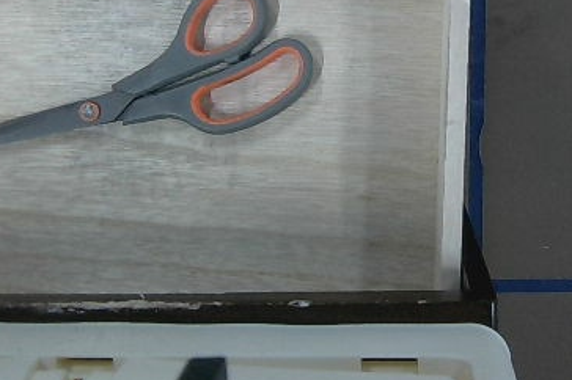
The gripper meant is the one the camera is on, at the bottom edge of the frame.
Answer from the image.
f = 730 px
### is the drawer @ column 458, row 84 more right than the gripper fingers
yes

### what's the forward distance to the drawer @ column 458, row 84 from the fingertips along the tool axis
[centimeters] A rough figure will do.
19 centimeters

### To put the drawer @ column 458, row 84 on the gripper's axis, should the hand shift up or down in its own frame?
up

